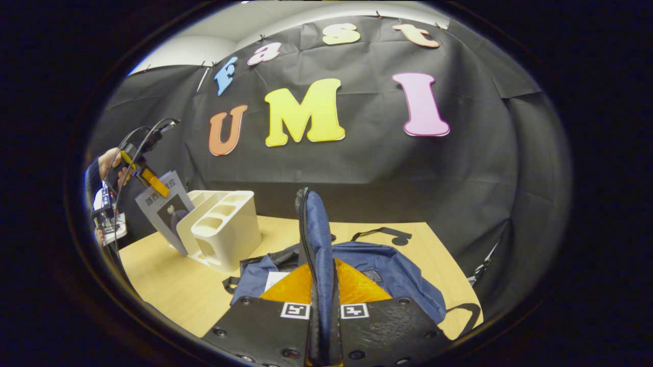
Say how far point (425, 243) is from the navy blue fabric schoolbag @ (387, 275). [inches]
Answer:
9 inches
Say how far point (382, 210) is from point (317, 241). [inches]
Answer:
21 inches
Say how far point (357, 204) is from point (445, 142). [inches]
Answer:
16 inches
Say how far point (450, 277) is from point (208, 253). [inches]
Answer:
25 inches
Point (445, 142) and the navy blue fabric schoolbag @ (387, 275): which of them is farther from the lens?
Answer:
point (445, 142)
